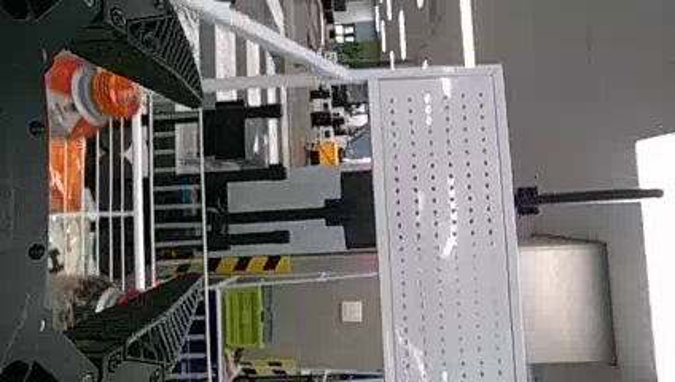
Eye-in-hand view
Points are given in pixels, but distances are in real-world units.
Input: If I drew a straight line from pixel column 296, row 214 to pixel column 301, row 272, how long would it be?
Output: Going straight from pixel column 296, row 214 to pixel column 301, row 272 covers 82.6 cm.
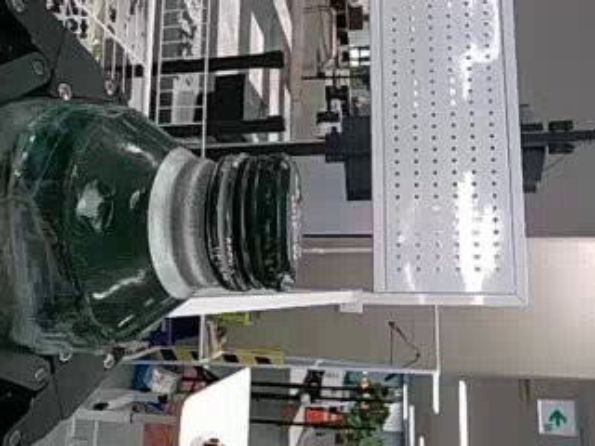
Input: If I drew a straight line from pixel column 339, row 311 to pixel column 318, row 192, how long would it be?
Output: Going straight from pixel column 339, row 311 to pixel column 318, row 192 covers 65.6 cm.
